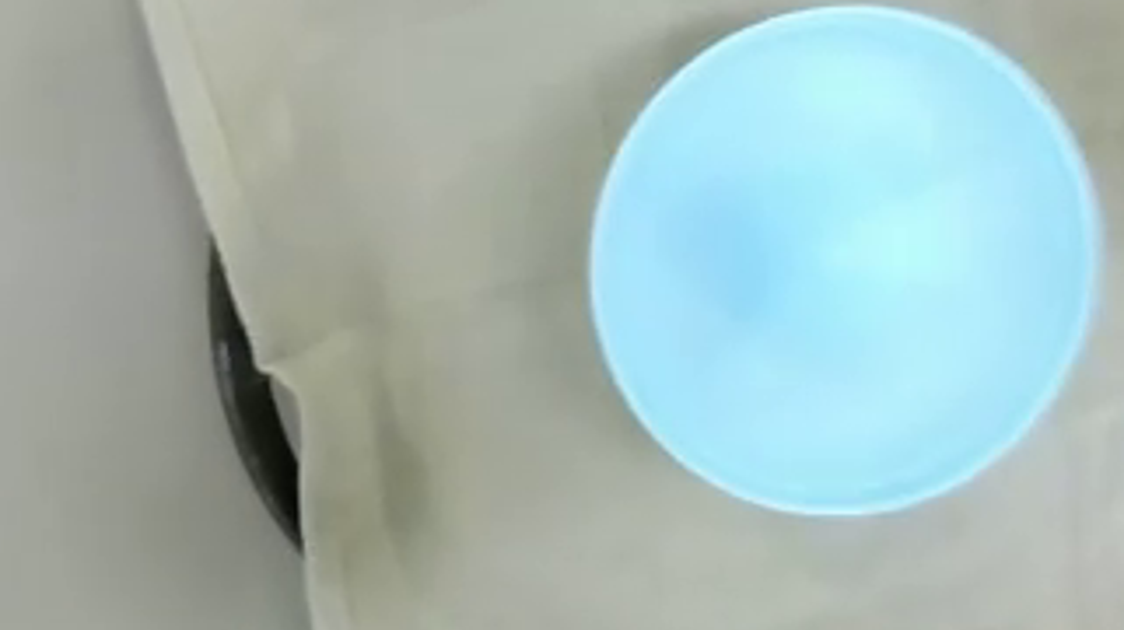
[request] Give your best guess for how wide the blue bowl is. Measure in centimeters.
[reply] 11.7
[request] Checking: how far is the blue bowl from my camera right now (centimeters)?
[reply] 30.7
